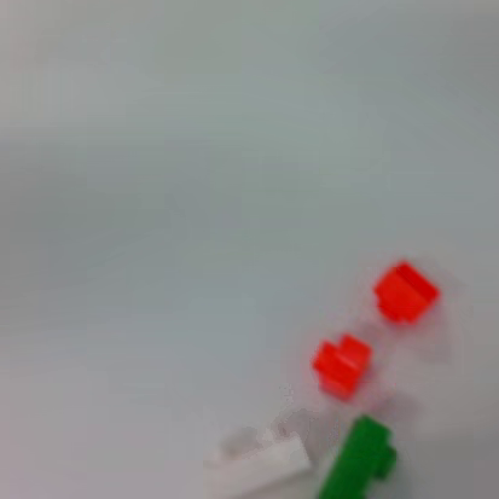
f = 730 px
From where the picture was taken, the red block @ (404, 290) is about 22 cm away.
